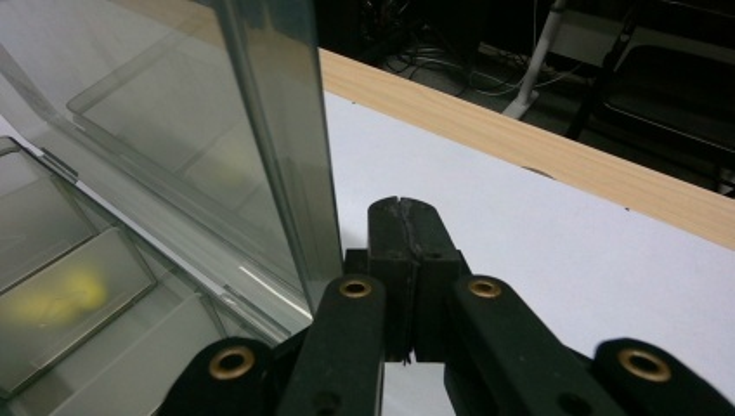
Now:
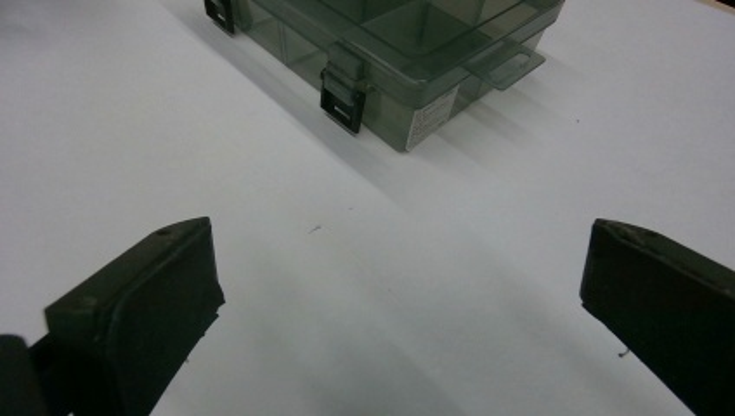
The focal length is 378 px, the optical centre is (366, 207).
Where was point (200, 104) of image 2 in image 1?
out of view
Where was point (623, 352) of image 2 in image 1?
out of view
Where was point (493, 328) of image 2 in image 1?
out of view
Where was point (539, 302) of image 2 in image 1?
out of view
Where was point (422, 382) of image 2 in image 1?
out of view
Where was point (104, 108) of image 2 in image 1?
out of view
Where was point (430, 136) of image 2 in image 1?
out of view
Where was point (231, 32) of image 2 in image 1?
out of view
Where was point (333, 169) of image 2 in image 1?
out of view
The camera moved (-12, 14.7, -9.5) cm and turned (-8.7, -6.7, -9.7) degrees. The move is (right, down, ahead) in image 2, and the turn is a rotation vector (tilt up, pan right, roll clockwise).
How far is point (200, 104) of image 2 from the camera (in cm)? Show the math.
Same point in image 1: out of view, so can't triangulate
Depth by eye ≈ 20.5 cm
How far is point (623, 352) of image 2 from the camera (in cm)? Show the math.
Same point in image 1: out of view, so can't triangulate
Depth by eye ≈ 14.6 cm
